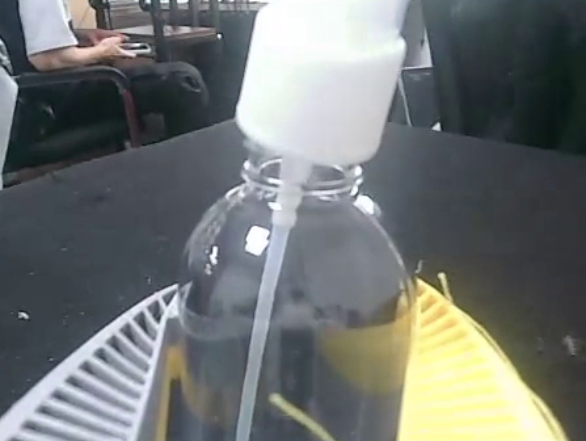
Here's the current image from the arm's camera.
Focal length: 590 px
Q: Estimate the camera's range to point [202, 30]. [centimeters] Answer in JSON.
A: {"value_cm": 198.3}
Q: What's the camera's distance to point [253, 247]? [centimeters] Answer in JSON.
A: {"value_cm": 9.7}
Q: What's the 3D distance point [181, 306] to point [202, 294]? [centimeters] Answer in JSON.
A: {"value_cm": 0.7}
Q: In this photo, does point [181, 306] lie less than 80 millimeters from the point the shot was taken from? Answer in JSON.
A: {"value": false}
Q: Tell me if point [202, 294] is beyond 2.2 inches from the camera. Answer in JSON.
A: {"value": true}
